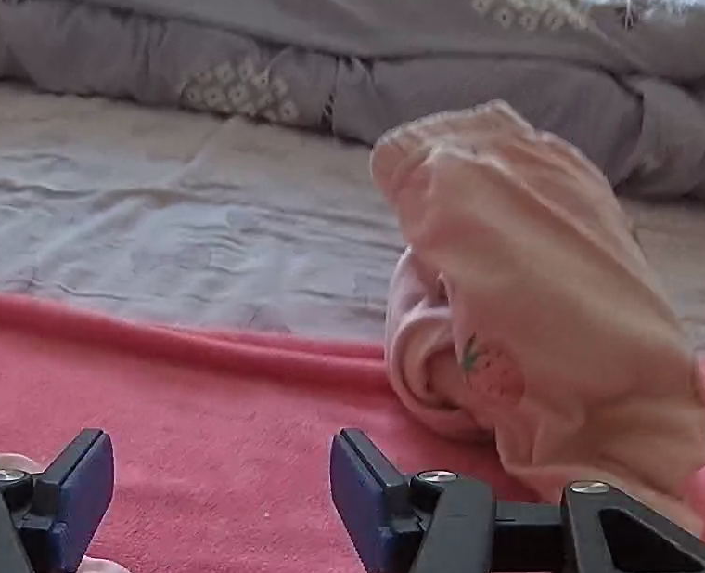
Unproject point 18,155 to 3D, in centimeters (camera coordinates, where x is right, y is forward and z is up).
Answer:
(-28.9, 54.9, 11.6)

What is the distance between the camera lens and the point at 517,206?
11.34 inches

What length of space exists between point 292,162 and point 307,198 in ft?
0.319

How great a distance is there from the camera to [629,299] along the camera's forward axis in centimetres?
27.8

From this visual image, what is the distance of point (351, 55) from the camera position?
30.01 inches

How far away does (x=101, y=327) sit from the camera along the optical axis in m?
0.330

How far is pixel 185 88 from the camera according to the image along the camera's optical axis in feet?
2.454

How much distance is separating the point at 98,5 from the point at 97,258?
468mm

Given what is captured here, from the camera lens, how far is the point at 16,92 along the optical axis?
2.413ft

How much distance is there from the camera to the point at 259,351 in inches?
13.49

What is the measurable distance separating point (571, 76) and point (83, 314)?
628mm

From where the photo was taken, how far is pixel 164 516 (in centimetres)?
24.1

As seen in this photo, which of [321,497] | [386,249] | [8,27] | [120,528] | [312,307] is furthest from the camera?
[8,27]

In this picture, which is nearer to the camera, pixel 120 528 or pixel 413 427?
pixel 120 528

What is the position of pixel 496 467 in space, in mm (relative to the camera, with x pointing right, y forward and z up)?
(68, 308, -82)

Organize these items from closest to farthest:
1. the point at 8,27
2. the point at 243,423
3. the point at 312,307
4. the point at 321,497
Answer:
the point at 321,497
the point at 243,423
the point at 312,307
the point at 8,27

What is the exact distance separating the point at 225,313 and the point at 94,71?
1.615ft

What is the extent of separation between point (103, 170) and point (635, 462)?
0.469 meters

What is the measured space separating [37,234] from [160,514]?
0.262 metres

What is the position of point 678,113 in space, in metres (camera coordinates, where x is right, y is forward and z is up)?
(0.395, 0.746, 0.199)

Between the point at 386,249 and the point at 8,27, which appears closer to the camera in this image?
the point at 386,249

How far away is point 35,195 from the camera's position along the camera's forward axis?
19.04 inches

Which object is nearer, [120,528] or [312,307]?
[120,528]
